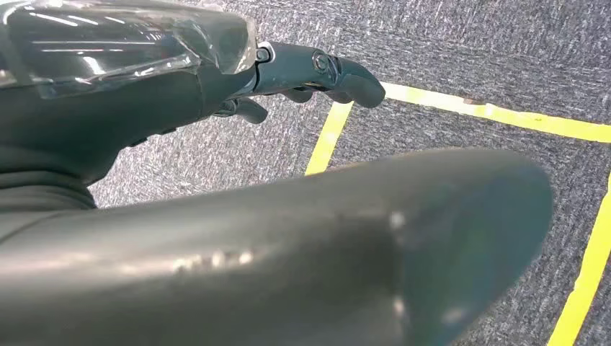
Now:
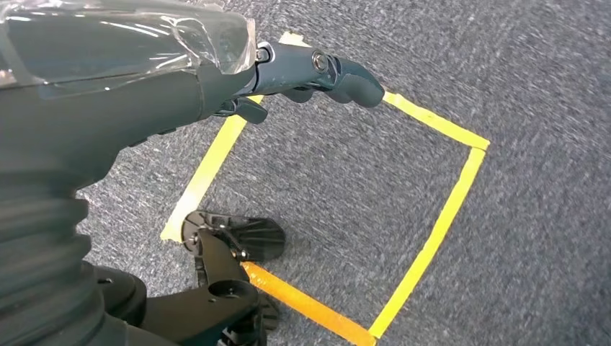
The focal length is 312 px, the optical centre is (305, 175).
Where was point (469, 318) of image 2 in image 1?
out of view
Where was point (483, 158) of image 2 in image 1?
out of view
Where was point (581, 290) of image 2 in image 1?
out of view
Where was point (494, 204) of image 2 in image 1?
out of view
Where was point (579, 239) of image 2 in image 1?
out of view
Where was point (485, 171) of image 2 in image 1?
out of view
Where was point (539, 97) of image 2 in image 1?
out of view
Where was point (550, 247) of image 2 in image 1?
out of view
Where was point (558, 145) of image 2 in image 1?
out of view
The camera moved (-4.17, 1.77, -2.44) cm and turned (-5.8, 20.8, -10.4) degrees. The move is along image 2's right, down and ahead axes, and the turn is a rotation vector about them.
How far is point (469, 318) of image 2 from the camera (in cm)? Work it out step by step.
Same point in image 1: out of view, so can't triangulate
Estimated depth ~ 46.2 cm
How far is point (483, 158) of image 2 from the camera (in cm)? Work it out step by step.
Same point in image 1: out of view, so can't triangulate
Estimated depth ~ 44.9 cm
